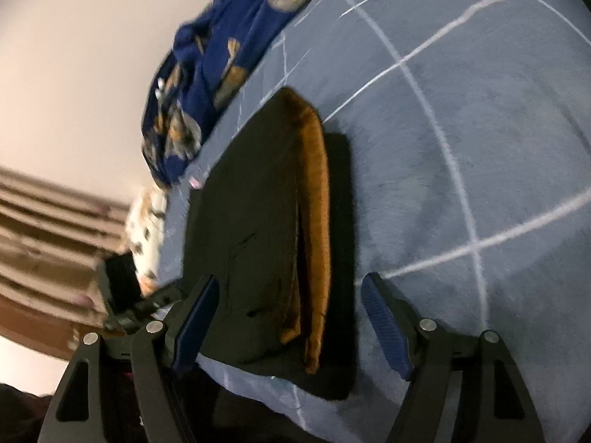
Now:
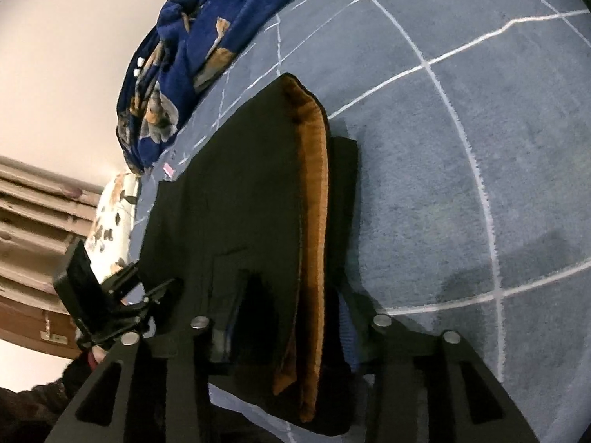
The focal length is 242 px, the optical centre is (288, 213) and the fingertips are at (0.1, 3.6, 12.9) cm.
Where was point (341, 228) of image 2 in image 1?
[339, 208]
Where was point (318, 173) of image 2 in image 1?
[319, 166]
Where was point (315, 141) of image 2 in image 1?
[314, 140]
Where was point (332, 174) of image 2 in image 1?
[329, 166]
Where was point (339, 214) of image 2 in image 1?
[337, 197]
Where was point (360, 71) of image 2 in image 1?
[351, 75]
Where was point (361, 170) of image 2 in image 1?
[352, 160]
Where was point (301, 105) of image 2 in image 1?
[301, 111]
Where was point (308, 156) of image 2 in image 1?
[309, 153]
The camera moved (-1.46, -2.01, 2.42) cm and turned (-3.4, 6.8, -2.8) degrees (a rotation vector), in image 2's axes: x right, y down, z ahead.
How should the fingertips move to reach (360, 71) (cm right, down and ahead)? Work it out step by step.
Same point in image 1: (351, 75)
Lens distortion: large, but it mostly cancels out here
Without the rotation = (351, 75) rotated by (3.4, -6.8, 2.8) degrees = (330, 62)
Shift in x = 330 - 360 = -30 px
Pixels from centre = 330 - 288 = 42 px
Depth = (focal length · move right - pixels from centre · move ahead) / shift = (242 · (-1.46) - 42 · 2.42) / (-30) = (-353.32 - 101.64) / (-30) = -454.96 / (-30) = 15.2 cm
Right of the camera ≈ 5.4 cm
Down from the camera ≈ -10.7 cm
Offset = (right, down, depth) - fingertips = (5.4, -10.7, 15.2) - (0.1, 3.6, 12.9) = (5.3, -14.3, 2.3) cm
Between the fingers? no
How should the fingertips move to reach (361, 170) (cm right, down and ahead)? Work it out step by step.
Same point in image 1: (352, 160)
Lens distortion: small
Without the rotation = (352, 160) rotated by (3.4, -6.8, 2.8) degrees = (326, 149)
Shift in x = 326 - 361 = -35 px
Pixels from centre = 326 - 288 = 38 px
Depth = (focal length · move right - pixels from centre · move ahead) / shift = (242 · (-1.46) - 38 · 2.42) / (-35) = (-353.32 - 91.96) / (-35) = -445.28 / (-35) = 12.7 cm
Right of the camera ≈ 4.0 cm
Down from the camera ≈ -2.4 cm
Offset = (right, down, depth) - fingertips = (4.0, -2.4, 12.7) - (0.1, 3.6, 12.9) = (3.9, -6.0, -0.2) cm
Between the fingers? no
